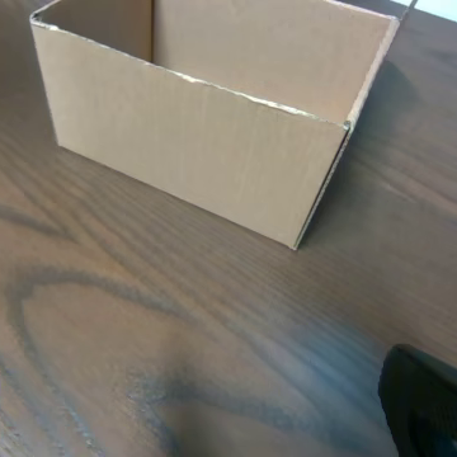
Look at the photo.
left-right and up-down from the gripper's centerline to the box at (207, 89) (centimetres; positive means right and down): 1.2, -4.7
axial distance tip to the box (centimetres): 15.8
